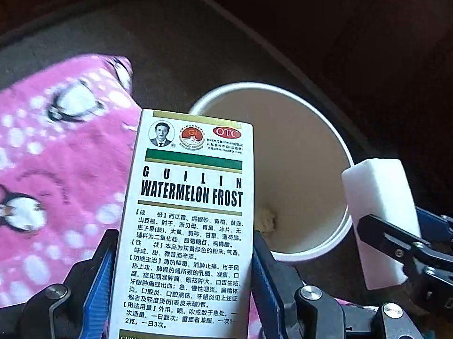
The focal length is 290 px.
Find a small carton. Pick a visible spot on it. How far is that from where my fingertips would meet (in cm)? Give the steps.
Where the fingertips would meet: pixel (182, 245), depth ≈ 13.1 cm
Small carton: pixel (180, 295), depth ≈ 9.2 cm
Ahead = object depth − fingertip depth = 9.2 − 13.1 = -3.9 cm
Right of the fingertips ≈ -0.1 cm
Down from the fingertips ≈ 0.8 cm
Distance = √(ahead² + right² + down²) = √((-3.9)² + (-0.1)² + 0.8²) = 4.0 cm
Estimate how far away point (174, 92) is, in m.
0.996
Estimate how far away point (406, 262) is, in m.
0.121
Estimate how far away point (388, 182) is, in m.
0.164
